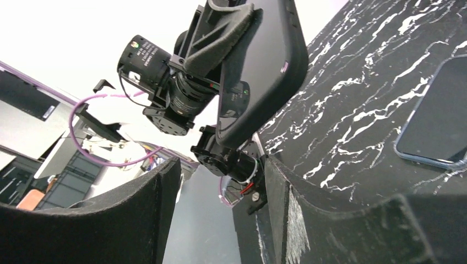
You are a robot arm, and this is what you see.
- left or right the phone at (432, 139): Right.
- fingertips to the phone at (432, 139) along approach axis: 8.4 cm.
